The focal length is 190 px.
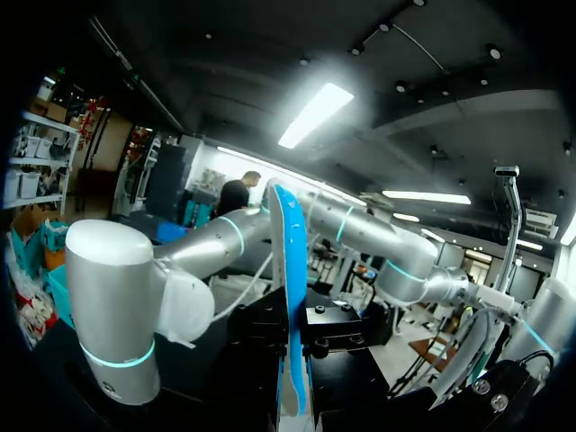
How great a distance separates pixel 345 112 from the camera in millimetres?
2470

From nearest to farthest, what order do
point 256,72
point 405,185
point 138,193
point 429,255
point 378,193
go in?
1. point 429,255
2. point 256,72
3. point 138,193
4. point 405,185
5. point 378,193

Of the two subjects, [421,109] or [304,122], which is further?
[304,122]

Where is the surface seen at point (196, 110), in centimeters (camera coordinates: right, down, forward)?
(-235.3, -269.9, 362.7)

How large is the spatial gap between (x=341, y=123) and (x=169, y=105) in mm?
3612

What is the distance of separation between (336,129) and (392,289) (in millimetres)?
3167

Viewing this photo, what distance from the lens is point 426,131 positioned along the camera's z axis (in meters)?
2.083

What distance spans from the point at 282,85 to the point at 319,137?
1381mm

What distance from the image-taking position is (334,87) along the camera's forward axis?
60.41 inches

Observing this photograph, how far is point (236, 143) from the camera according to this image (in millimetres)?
4231

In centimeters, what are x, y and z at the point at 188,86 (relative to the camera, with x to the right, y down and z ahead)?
(-210.9, -270.4, 268.4)

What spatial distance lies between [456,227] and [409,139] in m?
3.470

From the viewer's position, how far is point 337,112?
8.385 ft

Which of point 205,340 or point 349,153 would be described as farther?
point 349,153

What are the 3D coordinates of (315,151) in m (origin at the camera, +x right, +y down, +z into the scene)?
(0.485, -1.504, 3.928)

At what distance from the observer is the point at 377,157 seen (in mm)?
3310

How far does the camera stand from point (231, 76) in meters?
2.287

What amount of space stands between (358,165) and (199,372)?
14.161 feet

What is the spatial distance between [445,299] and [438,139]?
2.778m

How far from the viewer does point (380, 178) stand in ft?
13.592

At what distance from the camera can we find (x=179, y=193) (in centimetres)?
167.0

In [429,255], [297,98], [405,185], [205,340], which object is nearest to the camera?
[429,255]

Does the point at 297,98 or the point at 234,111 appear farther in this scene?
the point at 234,111
